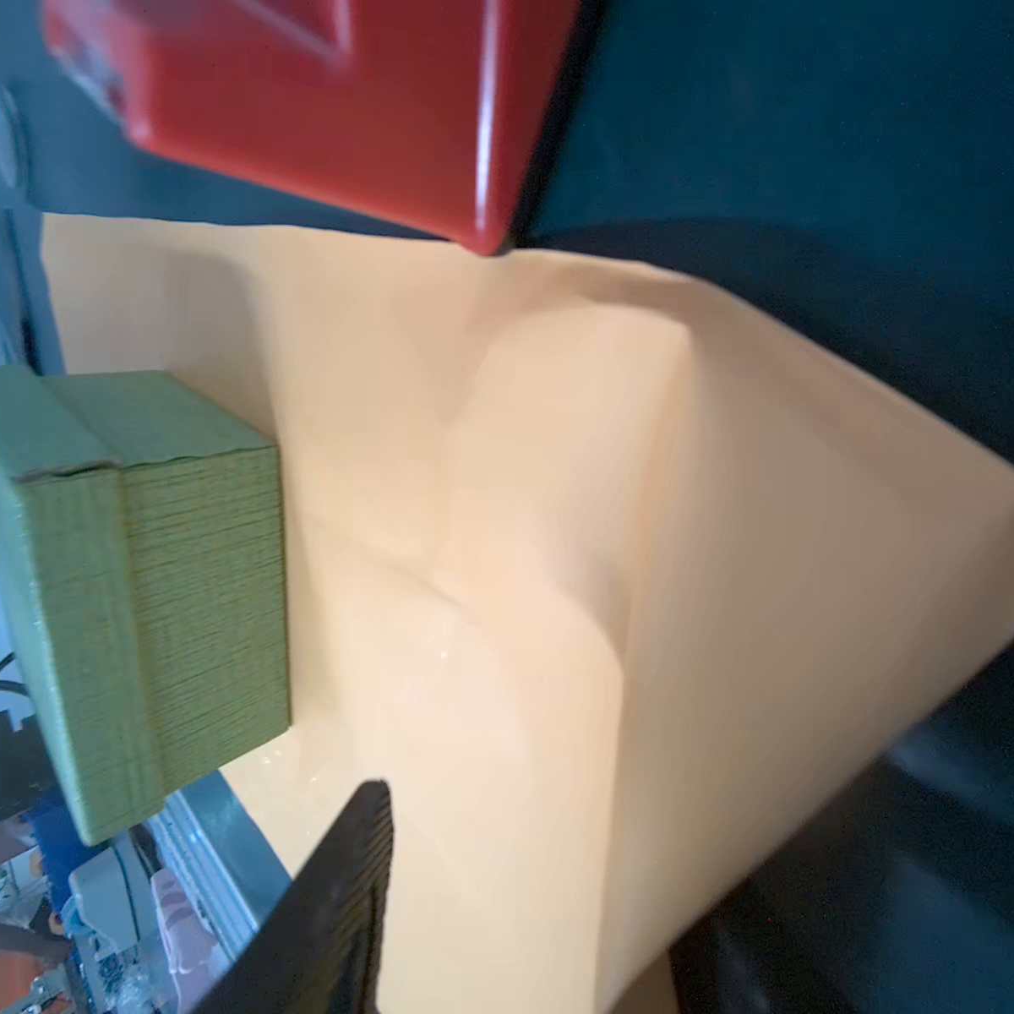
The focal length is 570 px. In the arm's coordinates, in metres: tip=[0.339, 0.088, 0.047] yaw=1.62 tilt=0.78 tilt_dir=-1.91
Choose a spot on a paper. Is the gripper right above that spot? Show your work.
Paper: pixel (654, 561)
Going straight down, the gripper lands at: (605, 734)
Offset right in the image ~ 0.010 m
Offset up in the image ~ 0.039 m
Image right, in the arm's axes = (cos(yaw), sin(yaw)) = (cos(1.62), sin(1.62)) = (-0.049, 0.999)
Image up, in the arm's axes = (-sin(yaw), cos(yaw)) = (-0.999, -0.049)
Move = offset right * image right + offset up * image up = 0.010 * (-0.049, 0.999) + 0.039 * (-0.999, -0.049) = (-0.039, 0.008) m
Goal = tip + move = (0.339, 0.088) + (-0.039, 0.008) = (0.300, 0.096) m
Distance to move = sqrt((-0.039)**2 + 0.008**2) = 0.040 m
Lined up (within 0.02 m)? 0.040 >= 0.02, so no
